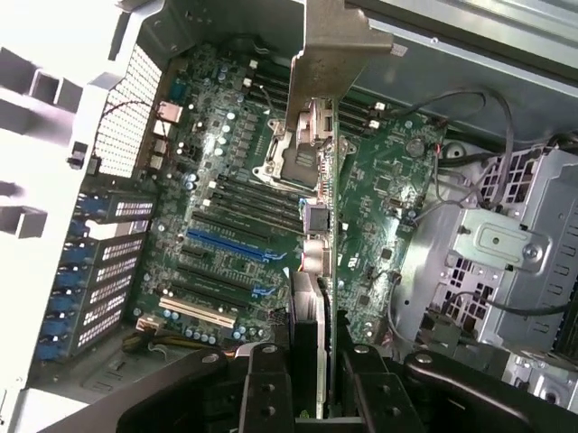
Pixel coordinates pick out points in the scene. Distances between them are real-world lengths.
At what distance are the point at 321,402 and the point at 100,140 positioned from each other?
0.27 metres

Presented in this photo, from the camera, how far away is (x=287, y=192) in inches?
15.70

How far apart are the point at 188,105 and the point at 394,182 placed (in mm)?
245

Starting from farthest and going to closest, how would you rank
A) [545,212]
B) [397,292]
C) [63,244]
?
[397,292]
[545,212]
[63,244]

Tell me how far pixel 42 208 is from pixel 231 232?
0.23 metres

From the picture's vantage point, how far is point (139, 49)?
0.30m

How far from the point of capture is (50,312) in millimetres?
278

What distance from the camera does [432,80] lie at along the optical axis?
1.042ft

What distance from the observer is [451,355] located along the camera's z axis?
33.4 cm

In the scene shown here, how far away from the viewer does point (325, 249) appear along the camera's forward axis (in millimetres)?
140

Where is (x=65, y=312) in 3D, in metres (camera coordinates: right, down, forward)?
(-0.184, 0.076, 0.290)

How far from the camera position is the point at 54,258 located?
250 mm

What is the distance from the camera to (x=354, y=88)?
0.39m

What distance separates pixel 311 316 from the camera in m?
0.13

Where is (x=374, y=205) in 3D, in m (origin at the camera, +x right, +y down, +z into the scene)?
(0.098, -0.018, 0.403)

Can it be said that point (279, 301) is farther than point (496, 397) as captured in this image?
Yes

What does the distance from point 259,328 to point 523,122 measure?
1.139 ft

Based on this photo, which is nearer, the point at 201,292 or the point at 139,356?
the point at 139,356

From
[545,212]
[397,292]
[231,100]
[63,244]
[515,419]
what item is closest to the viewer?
[515,419]

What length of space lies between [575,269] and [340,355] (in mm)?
329

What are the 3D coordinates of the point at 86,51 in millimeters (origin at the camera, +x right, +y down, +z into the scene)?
(-235, -197, 409)

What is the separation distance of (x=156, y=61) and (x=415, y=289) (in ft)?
1.22

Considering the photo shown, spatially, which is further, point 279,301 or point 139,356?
point 279,301
